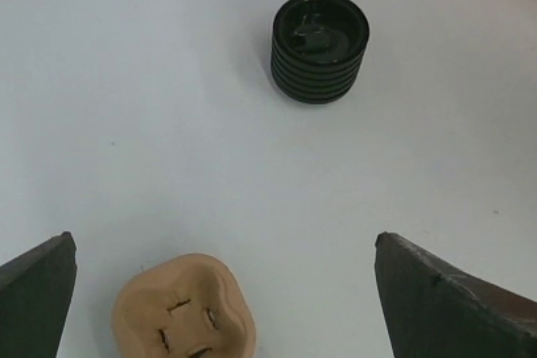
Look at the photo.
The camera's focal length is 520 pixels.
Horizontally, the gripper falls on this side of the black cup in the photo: left
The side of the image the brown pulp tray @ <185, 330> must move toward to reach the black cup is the right.
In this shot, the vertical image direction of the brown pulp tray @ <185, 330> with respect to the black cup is down.
